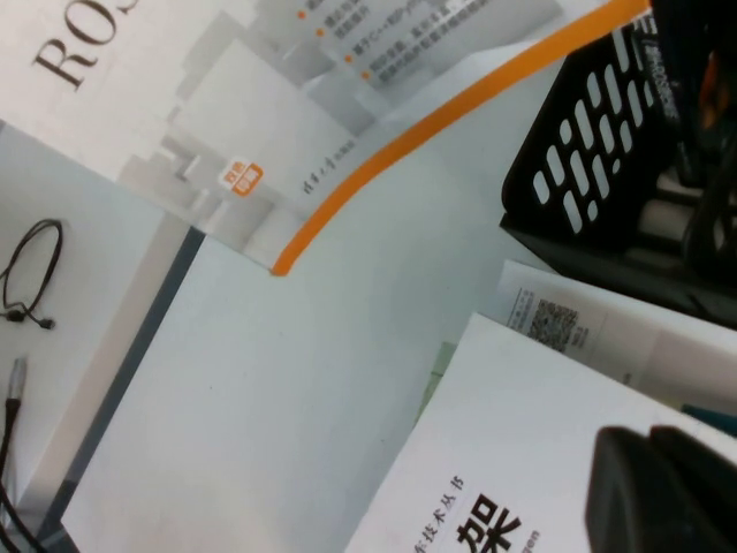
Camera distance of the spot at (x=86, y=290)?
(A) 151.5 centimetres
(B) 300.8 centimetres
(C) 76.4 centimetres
C
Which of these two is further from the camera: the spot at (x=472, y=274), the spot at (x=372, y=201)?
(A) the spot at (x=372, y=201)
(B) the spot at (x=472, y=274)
A
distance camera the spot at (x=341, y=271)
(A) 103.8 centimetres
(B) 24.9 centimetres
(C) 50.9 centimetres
C
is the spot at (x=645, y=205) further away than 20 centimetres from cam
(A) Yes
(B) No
A
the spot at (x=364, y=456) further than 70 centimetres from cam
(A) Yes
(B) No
B
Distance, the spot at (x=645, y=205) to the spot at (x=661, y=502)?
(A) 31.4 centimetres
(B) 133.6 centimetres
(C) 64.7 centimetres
A
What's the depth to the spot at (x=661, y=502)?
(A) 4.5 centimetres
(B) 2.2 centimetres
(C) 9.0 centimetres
C
